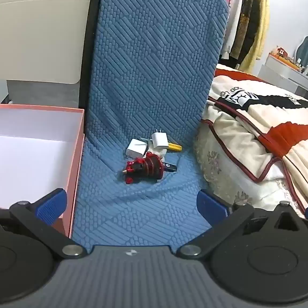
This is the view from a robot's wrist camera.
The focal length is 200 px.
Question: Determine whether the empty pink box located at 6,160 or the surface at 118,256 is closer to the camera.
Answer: the surface at 118,256

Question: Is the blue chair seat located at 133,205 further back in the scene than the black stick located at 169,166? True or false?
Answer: false

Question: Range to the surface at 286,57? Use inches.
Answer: 92.6 inches

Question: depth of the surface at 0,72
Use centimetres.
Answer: 45.9 centimetres

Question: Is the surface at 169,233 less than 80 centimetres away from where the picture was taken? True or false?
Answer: true

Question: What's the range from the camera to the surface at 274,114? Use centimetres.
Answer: 59.2 centimetres

